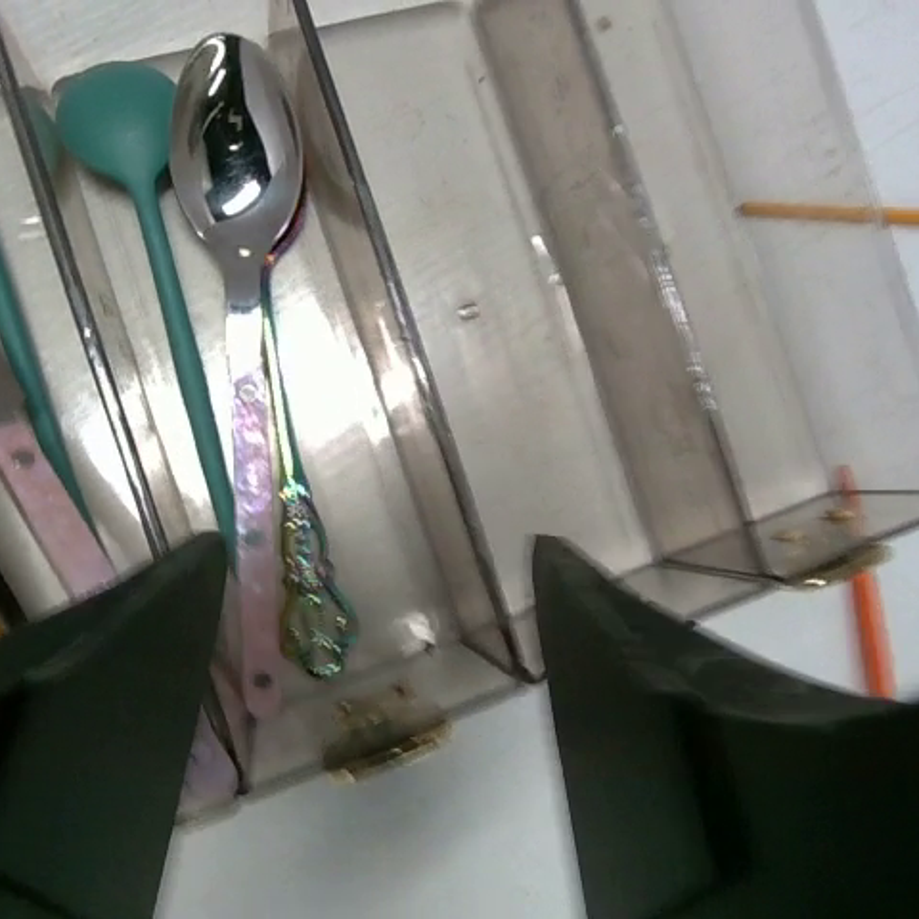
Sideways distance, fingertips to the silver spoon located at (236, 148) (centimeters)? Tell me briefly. About 4.6 cm to the left.
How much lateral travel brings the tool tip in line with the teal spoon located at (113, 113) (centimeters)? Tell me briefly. Best guess: 8.7 cm to the left.
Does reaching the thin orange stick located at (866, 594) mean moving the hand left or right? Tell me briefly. Right, no doubt.
